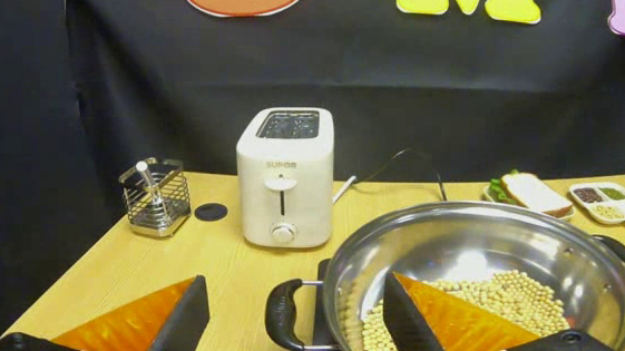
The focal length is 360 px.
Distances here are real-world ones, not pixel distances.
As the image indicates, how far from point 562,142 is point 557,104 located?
10.6 cm

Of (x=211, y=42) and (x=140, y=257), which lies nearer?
(x=140, y=257)

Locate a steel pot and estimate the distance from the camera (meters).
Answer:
[485, 249], 0.351 meters

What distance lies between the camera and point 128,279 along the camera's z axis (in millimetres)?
360

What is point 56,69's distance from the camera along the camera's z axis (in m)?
0.535

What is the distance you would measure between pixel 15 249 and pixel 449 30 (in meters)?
0.993

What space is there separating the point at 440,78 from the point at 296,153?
0.426 meters

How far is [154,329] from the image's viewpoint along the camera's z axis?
9.6cm

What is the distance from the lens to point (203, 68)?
2.071ft

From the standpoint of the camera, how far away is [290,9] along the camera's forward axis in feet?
1.968

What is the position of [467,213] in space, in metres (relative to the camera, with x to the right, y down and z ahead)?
(0.166, 0.050, 0.357)

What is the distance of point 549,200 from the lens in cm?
49.6

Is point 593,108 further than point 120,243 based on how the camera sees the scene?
Yes

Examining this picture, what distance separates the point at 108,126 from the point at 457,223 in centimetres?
68.2

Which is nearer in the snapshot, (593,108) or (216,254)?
(216,254)

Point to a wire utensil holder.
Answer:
(155, 195)

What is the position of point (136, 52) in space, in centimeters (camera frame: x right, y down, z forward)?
(-35.0, -26.6, 60.2)

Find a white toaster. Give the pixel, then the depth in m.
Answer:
(285, 176), 0.398 m

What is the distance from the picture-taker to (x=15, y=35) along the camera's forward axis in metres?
0.430

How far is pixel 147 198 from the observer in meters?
0.418
